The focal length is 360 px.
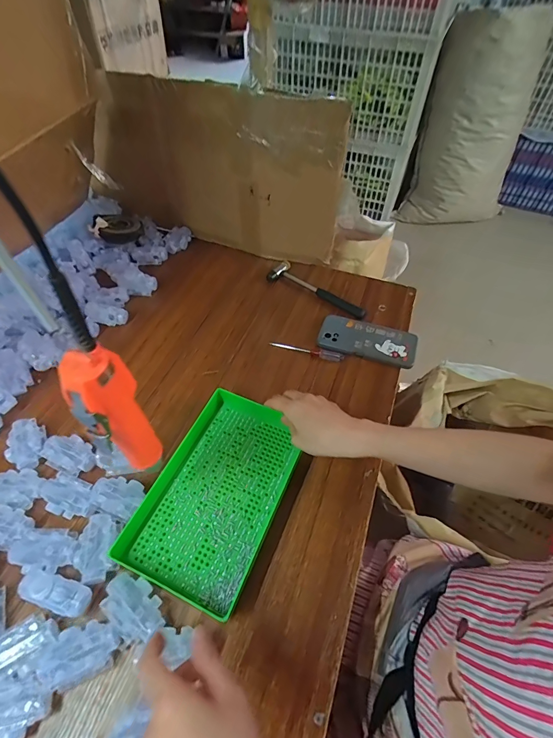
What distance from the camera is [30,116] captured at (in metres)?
0.495

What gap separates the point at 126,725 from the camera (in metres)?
0.316

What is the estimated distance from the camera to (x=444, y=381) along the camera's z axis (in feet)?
2.432

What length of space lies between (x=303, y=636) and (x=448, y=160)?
76.54 inches

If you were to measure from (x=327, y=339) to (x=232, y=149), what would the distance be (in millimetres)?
366

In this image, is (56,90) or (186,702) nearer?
(186,702)

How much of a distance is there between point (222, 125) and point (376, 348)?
44.6cm

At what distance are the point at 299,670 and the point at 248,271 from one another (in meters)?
0.653

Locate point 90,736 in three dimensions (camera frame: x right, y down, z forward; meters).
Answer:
(-0.170, 0.337, 0.333)

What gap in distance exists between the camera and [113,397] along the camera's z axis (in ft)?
0.928

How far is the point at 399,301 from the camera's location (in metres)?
0.687

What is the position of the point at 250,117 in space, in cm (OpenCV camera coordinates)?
(-4.2, -39.7, 57.4)

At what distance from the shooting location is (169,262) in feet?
2.516

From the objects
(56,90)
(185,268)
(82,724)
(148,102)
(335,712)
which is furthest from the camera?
(185,268)

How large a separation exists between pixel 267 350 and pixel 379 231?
439 mm

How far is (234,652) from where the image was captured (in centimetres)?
36.9

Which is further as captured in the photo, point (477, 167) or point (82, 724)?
point (477, 167)

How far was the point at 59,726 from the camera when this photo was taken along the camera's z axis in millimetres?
335

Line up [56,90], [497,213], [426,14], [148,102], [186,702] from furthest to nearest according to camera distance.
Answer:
[497,213]
[426,14]
[148,102]
[56,90]
[186,702]

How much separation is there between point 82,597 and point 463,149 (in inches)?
78.70

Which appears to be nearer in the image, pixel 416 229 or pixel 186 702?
pixel 186 702

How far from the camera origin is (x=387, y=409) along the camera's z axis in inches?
21.29

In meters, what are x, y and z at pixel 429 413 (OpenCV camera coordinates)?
(0.303, 0.089, 0.719)
